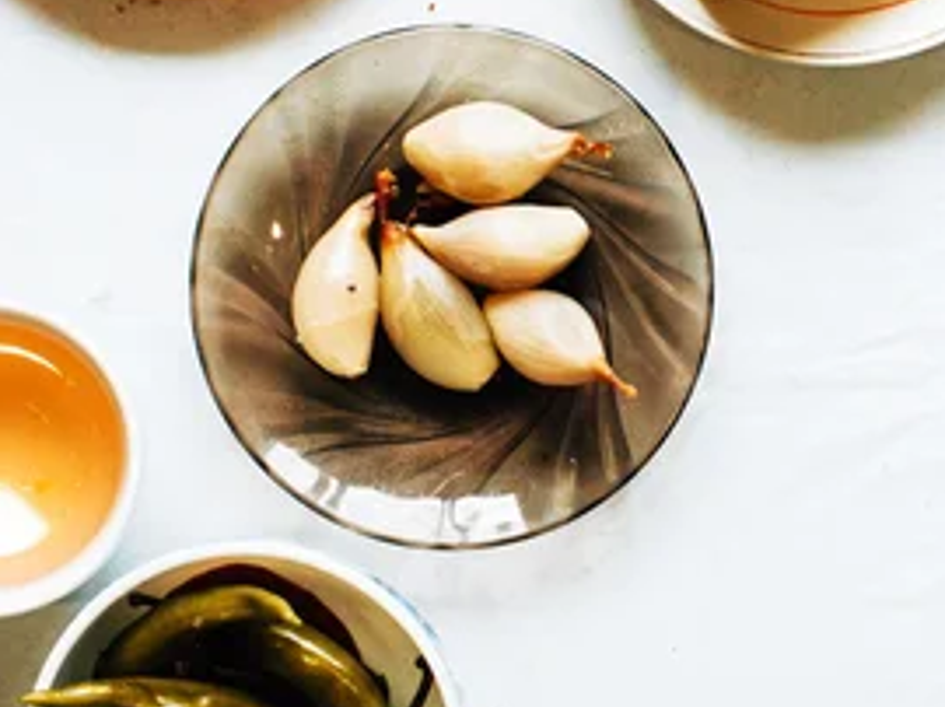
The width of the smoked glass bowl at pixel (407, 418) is 5.4 inches.
